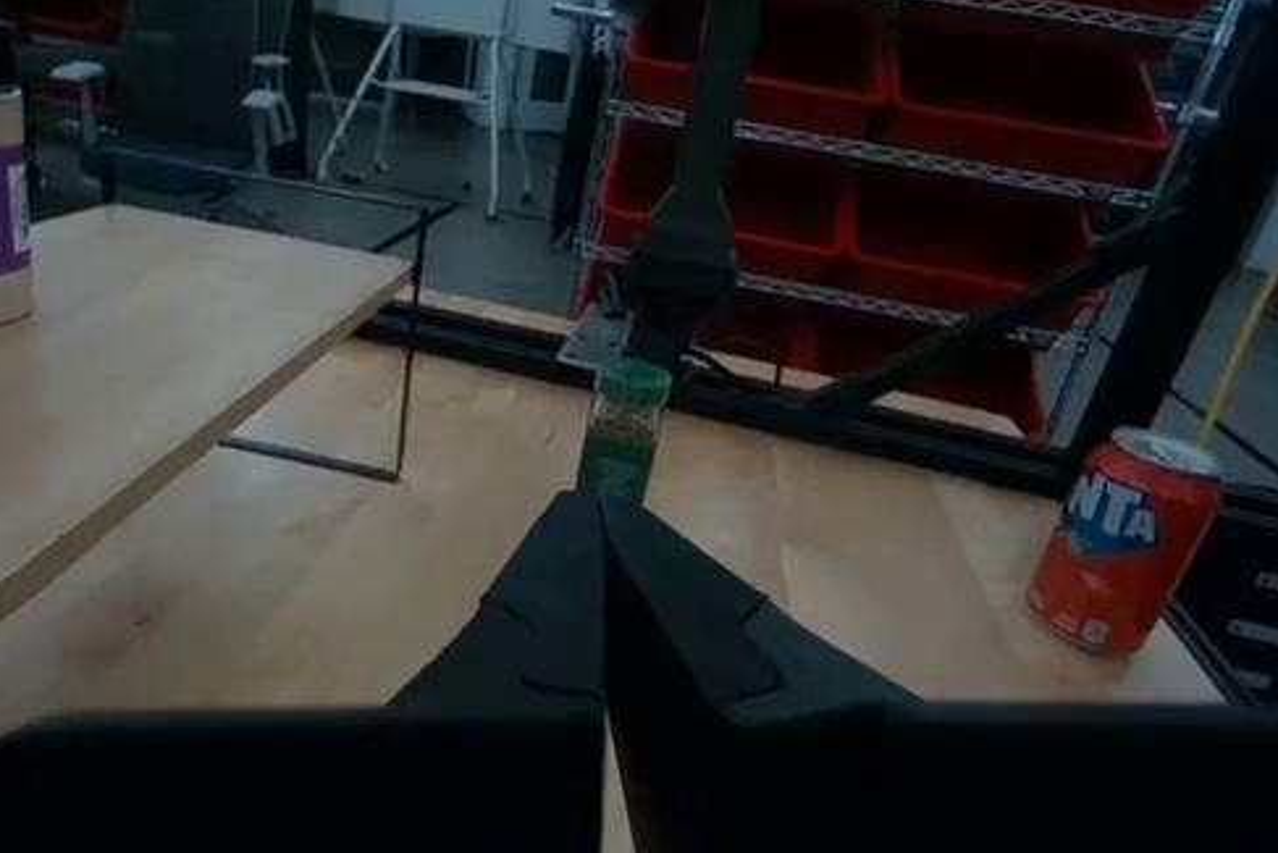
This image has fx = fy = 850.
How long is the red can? Approx. 13.3cm
